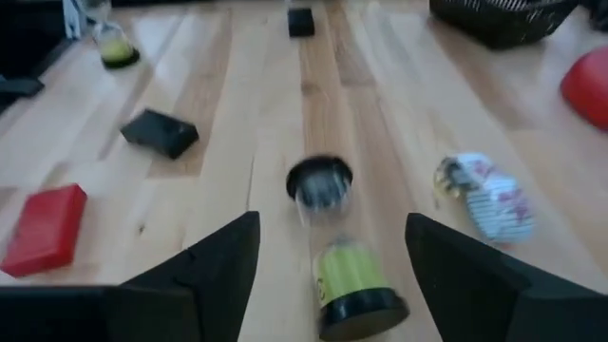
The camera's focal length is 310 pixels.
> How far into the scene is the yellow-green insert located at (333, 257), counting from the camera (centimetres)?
16
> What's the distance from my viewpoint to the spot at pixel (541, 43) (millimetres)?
372
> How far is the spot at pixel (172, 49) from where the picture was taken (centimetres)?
41
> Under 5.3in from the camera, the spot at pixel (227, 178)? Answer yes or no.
no
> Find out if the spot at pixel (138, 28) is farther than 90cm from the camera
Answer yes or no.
no
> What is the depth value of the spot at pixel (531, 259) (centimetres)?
19
